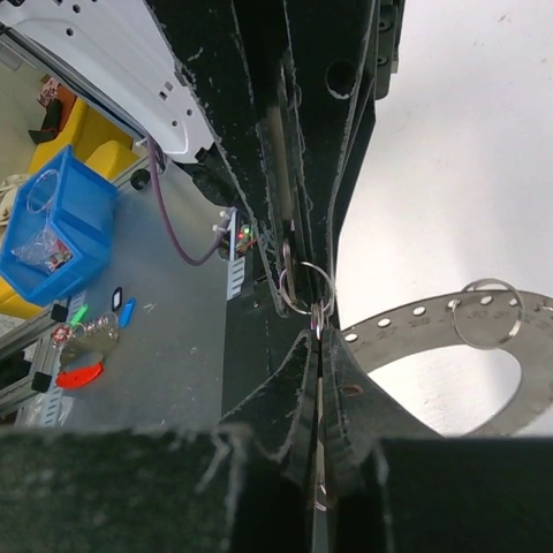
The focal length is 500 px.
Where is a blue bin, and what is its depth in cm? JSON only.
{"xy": [78, 196], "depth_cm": 84.1}
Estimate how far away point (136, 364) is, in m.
0.654
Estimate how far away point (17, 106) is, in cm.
303.3
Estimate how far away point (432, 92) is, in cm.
56.0
